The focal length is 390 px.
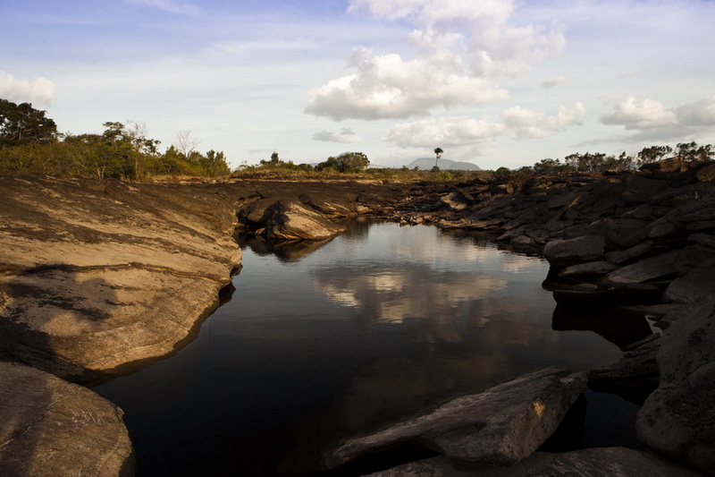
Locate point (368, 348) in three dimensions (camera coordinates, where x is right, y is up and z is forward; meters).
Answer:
(0.33, -3.29, 11.80)

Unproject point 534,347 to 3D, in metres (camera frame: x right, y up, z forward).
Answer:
(5.34, -3.30, 11.94)

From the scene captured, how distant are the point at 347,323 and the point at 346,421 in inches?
231

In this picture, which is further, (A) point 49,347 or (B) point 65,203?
(B) point 65,203

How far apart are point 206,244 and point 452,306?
11.7 m

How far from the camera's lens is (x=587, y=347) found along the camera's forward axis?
39.4ft

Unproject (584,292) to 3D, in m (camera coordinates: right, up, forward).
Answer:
(8.94, -2.12, 15.58)

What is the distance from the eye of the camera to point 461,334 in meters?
12.9

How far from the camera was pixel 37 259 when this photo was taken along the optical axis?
432 inches

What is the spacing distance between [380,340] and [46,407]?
8.30 m

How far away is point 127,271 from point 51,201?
500cm

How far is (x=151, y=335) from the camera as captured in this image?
1088 centimetres

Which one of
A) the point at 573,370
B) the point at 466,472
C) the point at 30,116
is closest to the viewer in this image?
the point at 466,472

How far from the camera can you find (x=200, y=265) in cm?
1642

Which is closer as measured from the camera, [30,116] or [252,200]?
[252,200]

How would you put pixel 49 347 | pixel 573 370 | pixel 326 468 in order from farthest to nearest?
pixel 573 370 → pixel 49 347 → pixel 326 468

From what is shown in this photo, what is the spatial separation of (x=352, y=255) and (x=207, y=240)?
10.3 m

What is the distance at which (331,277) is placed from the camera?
20.8 m

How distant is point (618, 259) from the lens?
1919 cm

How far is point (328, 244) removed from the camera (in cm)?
3162

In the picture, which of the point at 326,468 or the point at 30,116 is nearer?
the point at 326,468

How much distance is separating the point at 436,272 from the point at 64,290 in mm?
16661

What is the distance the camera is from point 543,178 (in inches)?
1805
